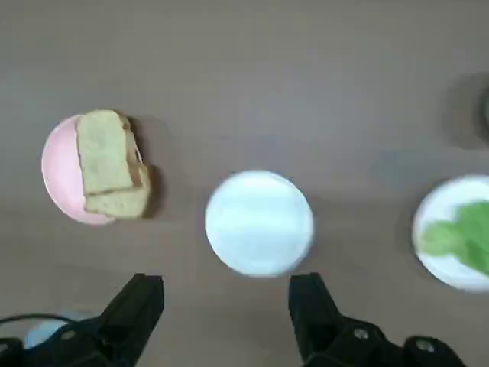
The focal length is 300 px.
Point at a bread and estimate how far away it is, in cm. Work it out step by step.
Pixel: (109, 162)
Endpoints: (103, 110), (113, 190)
Apparent size = √((113 - 103)² + (190 - 110)²) = 81 px
Real size ≈ 13.7 cm
Depth = focal length × real size / apparent size = 300 × 13.7 / 81 = 50.7 cm
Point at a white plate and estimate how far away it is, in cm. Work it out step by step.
Pixel: (258, 215)
Endpoints: (205, 223), (312, 223)
Apparent size = 312 - 205 = 107 px
Real size ≈ 18.7 cm
Depth = focal length × real size / apparent size = 300 × 18.7 / 107 = 52.4 cm
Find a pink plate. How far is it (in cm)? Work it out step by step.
Pixel: (59, 160)
Endpoints: (55, 127), (86, 223)
Apparent size = √((86 - 55)² + (223 - 127)²) = 101 px
Real size ≈ 18.4 cm
Depth = focal length × real size / apparent size = 300 × 18.4 / 101 = 54.7 cm
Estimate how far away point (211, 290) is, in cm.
55.9
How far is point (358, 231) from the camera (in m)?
0.511
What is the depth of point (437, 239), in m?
0.479
